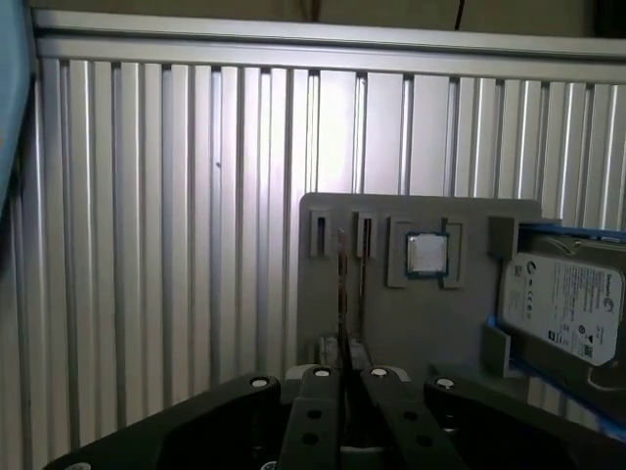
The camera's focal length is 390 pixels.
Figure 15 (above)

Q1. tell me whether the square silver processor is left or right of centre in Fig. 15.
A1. right

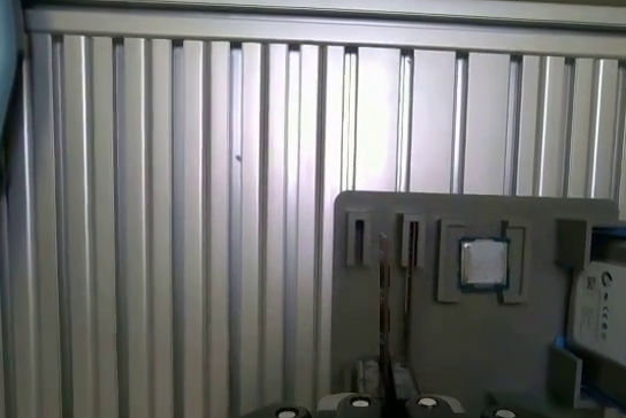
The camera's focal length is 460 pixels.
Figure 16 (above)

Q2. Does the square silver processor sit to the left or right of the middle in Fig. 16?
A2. right

